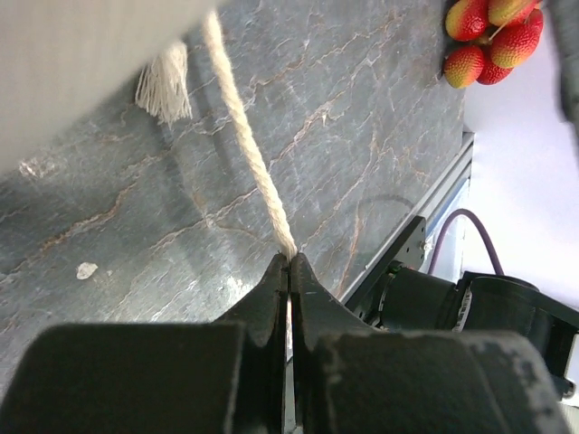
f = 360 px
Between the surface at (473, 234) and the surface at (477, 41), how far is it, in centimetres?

36.0 centimetres

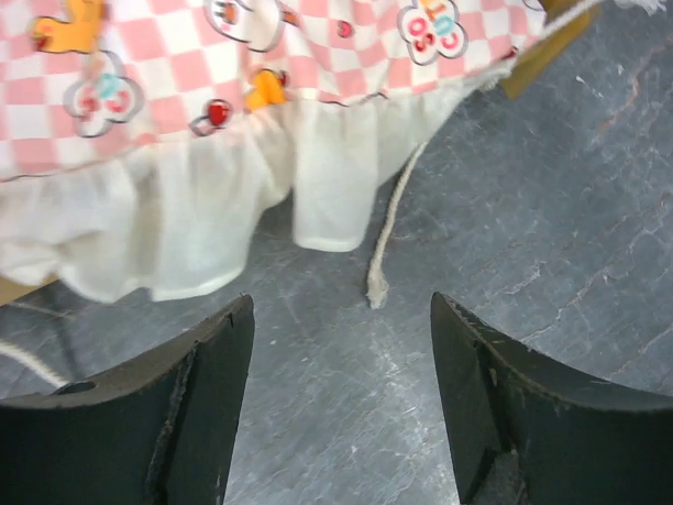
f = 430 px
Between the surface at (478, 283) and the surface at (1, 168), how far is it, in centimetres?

30.9 centimetres

